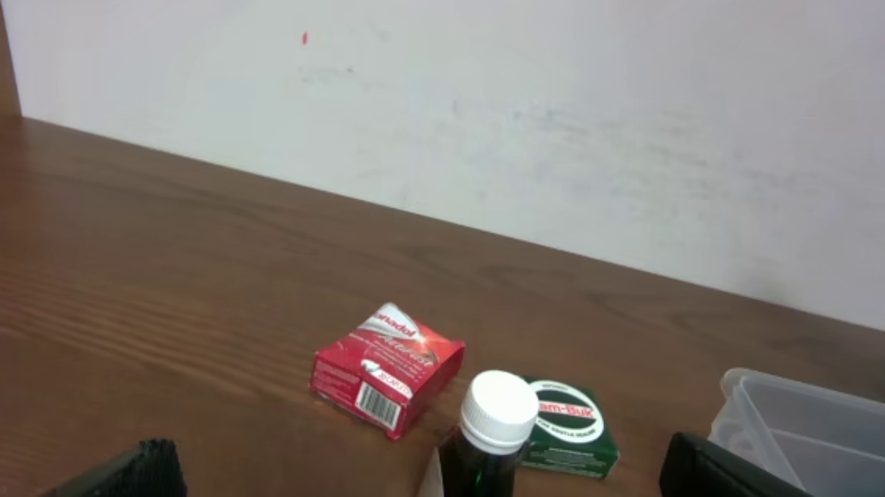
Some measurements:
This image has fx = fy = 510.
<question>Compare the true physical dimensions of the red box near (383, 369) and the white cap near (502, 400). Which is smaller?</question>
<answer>the white cap</answer>
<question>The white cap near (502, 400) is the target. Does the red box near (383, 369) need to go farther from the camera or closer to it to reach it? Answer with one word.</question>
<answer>closer</answer>
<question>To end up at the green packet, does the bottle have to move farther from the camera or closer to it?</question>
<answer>farther</answer>
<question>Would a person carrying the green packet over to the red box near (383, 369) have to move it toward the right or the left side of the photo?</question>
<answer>left</answer>
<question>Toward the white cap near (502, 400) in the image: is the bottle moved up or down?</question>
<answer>up</answer>
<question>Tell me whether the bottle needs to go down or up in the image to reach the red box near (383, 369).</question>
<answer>up</answer>
